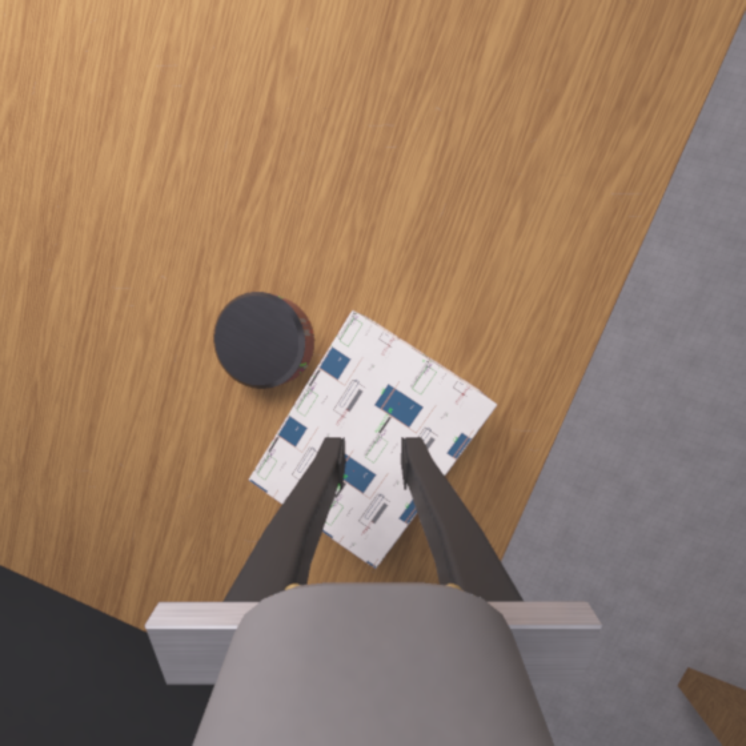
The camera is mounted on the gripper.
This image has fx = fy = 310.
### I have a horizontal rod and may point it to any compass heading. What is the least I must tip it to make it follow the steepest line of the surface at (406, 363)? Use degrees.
0

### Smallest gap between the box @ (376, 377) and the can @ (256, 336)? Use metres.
0.022

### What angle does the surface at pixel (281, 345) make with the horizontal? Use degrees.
0

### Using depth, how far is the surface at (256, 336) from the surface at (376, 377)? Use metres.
0.117

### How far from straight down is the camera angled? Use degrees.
10

